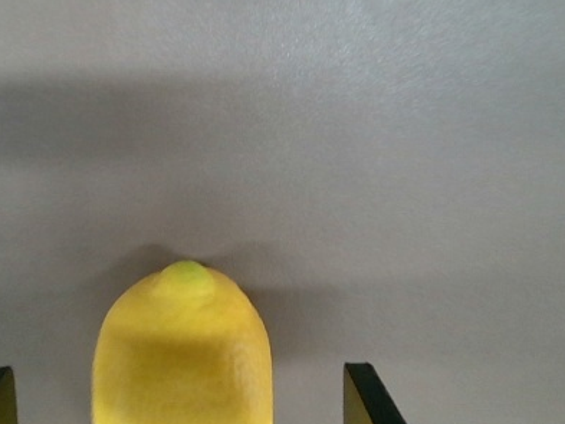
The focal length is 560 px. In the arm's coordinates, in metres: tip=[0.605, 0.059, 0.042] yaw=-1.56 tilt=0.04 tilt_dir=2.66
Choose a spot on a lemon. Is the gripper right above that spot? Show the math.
Lemon: at (181, 374)
Spot straight below the gripper: (179, 374)
Gap right in the picture: about 0.001 m
Gap up in the picture: about 0.001 m
Picture right, in the arm's axes = (cos(yaw), sin(yaw)) = (cos(-1.56), sin(-1.56)) = (0.011, -1.000)
Picture up, in the arm's axes = (-sin(yaw), cos(yaw)) = (1.000, 0.011)
Move = gap right * picture right + gap up * picture up = 0.001 * (0.011, -1.000) + 0.001 * (1.000, 0.011) = (0.001, -0.001) m
Target = tip + move = (0.605, 0.059) + (0.001, -0.001) = (0.606, 0.058) m
Distance to move = sqrt(0.001^2 + (-0.001)^2) = 0.001 m
Lined up (within 0.02 m)? 0.001 < 0.02, so yes
